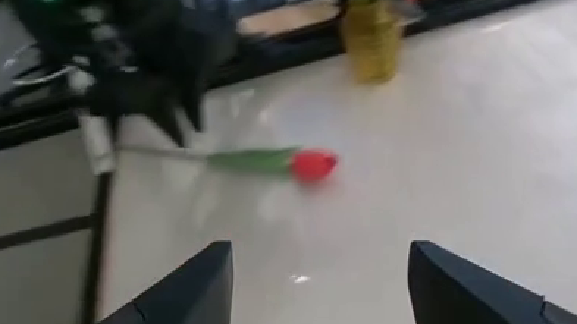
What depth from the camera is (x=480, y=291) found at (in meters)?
0.078

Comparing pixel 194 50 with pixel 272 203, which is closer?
pixel 194 50

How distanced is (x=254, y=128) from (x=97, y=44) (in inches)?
9.09

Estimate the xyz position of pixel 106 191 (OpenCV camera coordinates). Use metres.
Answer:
(-0.214, 0.035, 0.559)

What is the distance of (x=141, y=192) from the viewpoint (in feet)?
1.793

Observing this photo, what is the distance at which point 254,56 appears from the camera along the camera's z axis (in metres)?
0.655

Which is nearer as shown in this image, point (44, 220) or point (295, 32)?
point (295, 32)

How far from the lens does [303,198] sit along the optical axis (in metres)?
0.494

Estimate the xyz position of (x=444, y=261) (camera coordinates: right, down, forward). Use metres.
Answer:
(0.030, 0.019, 0.092)

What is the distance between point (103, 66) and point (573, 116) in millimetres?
472

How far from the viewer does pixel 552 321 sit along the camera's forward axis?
0.222 ft

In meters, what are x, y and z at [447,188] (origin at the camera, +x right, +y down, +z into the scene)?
(0.156, 0.026, 0.469)

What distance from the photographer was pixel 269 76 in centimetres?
66.7

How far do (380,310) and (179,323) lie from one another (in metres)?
0.352

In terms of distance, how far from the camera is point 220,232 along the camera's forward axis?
48.1 cm

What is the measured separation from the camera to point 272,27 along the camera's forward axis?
74.5 centimetres

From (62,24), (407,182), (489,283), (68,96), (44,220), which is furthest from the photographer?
(44,220)

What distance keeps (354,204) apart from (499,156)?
0.518ft

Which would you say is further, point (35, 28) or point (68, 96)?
point (68, 96)

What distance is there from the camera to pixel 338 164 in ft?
1.706

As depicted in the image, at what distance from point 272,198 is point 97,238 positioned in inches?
7.63

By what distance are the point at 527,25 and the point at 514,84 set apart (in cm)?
13.2

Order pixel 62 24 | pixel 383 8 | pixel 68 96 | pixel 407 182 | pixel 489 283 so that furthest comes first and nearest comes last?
pixel 68 96
pixel 383 8
pixel 407 182
pixel 62 24
pixel 489 283
